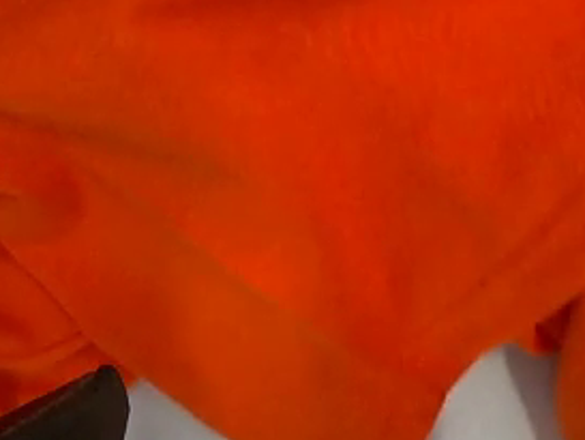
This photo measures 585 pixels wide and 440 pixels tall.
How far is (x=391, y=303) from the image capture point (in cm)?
20.9

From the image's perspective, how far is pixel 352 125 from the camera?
20.4 centimetres

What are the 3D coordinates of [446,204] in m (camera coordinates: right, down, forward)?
(0.038, -0.004, 0.205)

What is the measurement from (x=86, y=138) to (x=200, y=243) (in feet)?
0.115

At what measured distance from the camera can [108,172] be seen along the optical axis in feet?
0.666

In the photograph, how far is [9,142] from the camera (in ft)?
0.670

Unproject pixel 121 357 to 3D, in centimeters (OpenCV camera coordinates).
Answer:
(-4.0, 3.3, 20.4)

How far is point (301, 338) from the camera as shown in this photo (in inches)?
8.10

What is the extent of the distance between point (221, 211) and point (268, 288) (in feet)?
0.071

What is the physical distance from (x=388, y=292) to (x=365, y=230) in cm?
1.7

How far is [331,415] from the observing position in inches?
8.14

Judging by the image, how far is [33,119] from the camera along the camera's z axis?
0.662 ft

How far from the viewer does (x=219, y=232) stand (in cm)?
20.3

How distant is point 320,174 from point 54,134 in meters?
0.062

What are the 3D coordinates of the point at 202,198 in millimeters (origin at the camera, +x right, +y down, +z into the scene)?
(-21, -5, 203)

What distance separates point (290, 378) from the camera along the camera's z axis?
20.6 cm

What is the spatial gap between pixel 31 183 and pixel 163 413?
0.066m

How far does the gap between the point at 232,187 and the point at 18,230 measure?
0.051 meters
